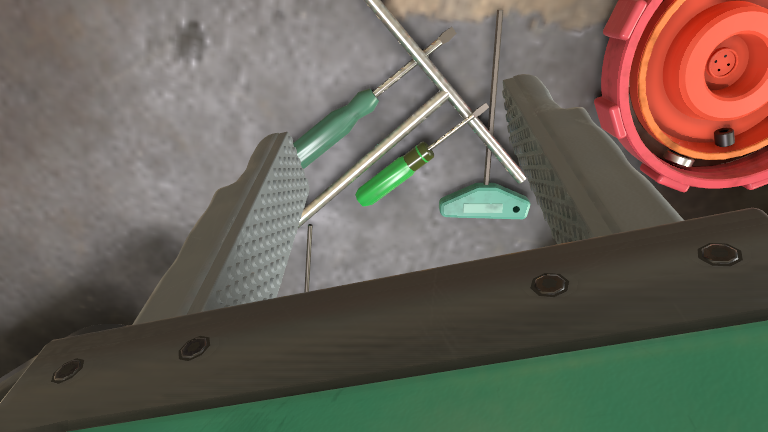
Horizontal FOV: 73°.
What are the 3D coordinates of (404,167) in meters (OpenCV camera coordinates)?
(0.016, -0.037, 0.402)

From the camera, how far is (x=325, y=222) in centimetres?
44.3

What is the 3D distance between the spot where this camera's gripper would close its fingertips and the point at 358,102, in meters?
0.213

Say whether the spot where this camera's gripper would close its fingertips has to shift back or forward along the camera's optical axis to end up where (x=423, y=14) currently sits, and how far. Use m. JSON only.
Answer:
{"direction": "forward", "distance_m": 0.193}

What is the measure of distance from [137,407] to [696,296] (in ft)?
0.230

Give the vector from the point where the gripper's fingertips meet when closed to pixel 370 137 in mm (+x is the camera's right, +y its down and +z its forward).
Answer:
(-16, -34, 230)

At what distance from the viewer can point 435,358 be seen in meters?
0.062

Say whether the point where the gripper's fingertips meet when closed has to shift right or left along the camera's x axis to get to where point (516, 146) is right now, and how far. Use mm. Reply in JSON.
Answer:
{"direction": "right", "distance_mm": 37}

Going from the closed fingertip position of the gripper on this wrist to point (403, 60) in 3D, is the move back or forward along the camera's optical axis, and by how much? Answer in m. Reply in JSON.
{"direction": "forward", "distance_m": 0.206}

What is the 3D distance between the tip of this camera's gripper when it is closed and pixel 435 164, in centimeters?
24.2

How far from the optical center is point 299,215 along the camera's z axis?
0.569 feet

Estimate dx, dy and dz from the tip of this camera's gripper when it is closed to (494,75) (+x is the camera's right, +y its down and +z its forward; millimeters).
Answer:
(76, -77, 205)

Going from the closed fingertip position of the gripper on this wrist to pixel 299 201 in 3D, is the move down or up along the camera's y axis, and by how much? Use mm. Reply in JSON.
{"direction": "down", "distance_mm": 23}

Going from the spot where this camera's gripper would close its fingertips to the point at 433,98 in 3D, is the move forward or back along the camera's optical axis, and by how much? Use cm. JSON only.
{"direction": "forward", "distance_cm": 20.3}

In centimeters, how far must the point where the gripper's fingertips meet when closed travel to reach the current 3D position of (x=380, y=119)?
22.9

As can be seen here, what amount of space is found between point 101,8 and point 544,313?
414 millimetres

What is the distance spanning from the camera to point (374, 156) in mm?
403

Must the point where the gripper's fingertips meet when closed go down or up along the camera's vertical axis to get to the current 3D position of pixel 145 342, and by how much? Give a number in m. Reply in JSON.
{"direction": "down", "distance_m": 0.047}

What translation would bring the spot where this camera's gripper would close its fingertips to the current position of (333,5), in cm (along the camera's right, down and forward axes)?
(-4.2, -12.3, 19.0)

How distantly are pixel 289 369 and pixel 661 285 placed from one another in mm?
47
